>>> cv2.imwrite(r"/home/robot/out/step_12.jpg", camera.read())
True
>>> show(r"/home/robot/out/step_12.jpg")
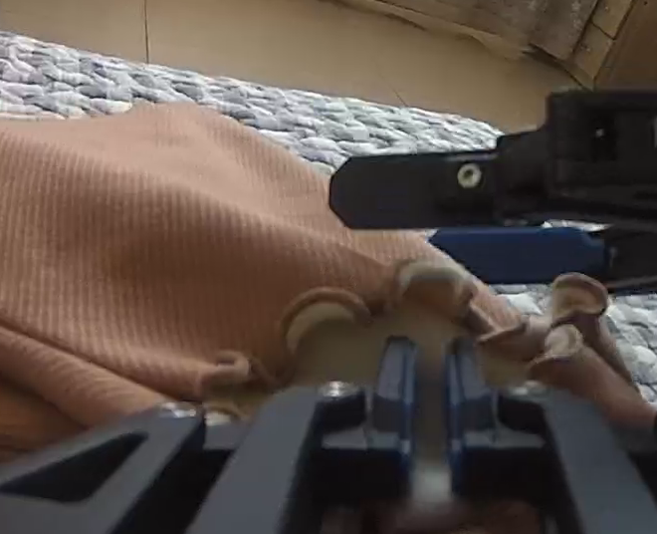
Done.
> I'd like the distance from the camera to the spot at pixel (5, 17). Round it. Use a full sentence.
The distance between the lens and the spot at pixel (5, 17) is 53 inches.
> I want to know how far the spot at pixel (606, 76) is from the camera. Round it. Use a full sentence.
The camera sees the spot at pixel (606, 76) at a depth of 91 inches.
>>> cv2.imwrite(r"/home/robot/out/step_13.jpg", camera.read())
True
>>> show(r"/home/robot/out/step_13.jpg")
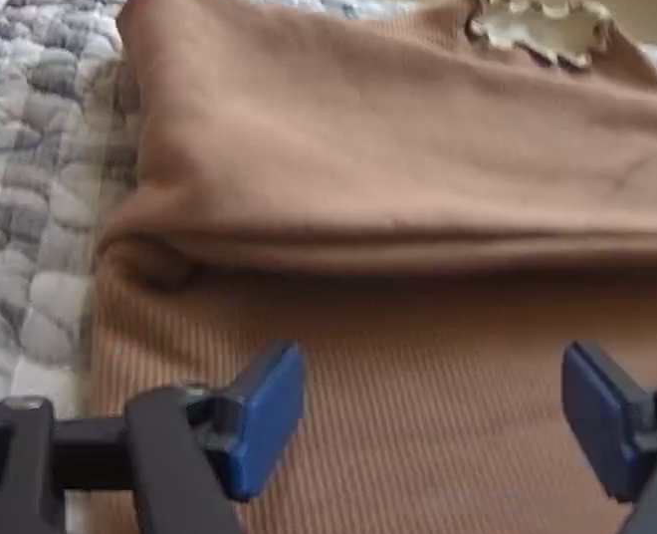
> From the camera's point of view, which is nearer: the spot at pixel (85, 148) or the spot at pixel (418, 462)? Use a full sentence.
Of the spot at pixel (85, 148) and the spot at pixel (418, 462), the camera is closer to the spot at pixel (418, 462).
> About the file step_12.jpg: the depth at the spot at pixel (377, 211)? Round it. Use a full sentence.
The scene depth at the spot at pixel (377, 211) is 7 inches.
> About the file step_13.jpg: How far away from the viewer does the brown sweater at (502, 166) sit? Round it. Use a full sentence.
The camera sees the brown sweater at (502, 166) at a depth of 10 inches.
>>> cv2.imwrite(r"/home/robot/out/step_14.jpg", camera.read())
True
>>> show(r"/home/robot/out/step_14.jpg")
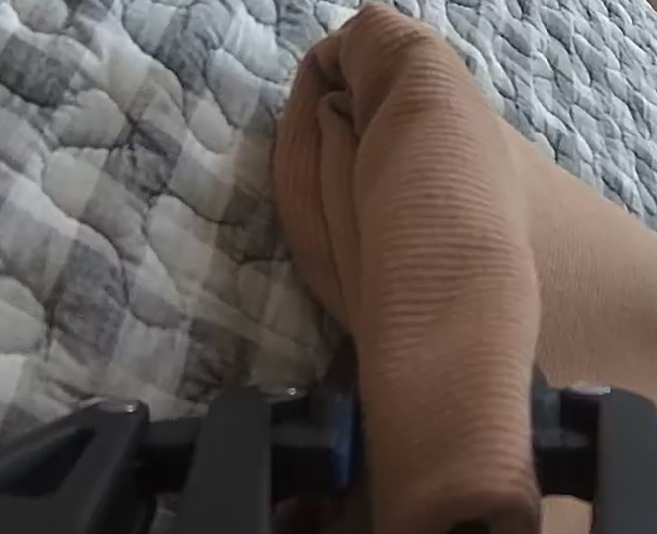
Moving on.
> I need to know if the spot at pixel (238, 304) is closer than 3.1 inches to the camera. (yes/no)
no
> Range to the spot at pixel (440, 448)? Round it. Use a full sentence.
Measured from the camera, the spot at pixel (440, 448) is 4 inches away.
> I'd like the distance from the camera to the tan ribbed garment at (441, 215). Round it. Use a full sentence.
The scene depth at the tan ribbed garment at (441, 215) is 5 inches.
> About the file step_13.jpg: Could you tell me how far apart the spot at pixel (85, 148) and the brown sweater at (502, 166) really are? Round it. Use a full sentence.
The direct distance between the spot at pixel (85, 148) and the brown sweater at (502, 166) works out to 6 inches.
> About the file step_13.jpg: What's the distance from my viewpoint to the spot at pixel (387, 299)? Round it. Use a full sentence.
Measured from the camera, the spot at pixel (387, 299) is 8 inches away.
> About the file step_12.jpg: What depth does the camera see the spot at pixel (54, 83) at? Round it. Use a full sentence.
The camera is separated from the spot at pixel (54, 83) by 15 inches.
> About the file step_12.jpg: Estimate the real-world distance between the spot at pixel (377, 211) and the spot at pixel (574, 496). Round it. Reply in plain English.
Straight-line distance, the spot at pixel (377, 211) to the spot at pixel (574, 496): 5 inches.
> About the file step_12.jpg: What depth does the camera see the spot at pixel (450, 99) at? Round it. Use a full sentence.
From the lens, the spot at pixel (450, 99) is about 72 inches away.
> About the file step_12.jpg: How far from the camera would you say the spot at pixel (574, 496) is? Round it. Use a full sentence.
The spot at pixel (574, 496) has a depth from the camera of 3 inches.
